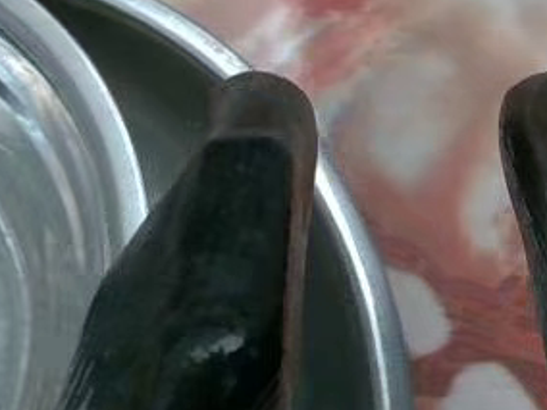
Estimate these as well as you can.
- Estimate the camera's range to pixel x=536, y=37.
- about 8.1 inches
- Which is the more faraway one, pixel x=174, y=72 or pixel x=482, y=81?
- pixel x=482, y=81
- Distance to pixel x=401, y=247 exceeds distance to pixel x=8, y=364 by how much?
- about 1.3 inches
- So how far is pixel x=528, y=54 from pixel x=8, y=364?
- about 5.7 inches
- How far off is pixel x=528, y=54 from whoever took this picture?
- about 8.0 inches
- Compute the depth of pixel x=407, y=31 in camera coordinates.
- about 8.0 inches
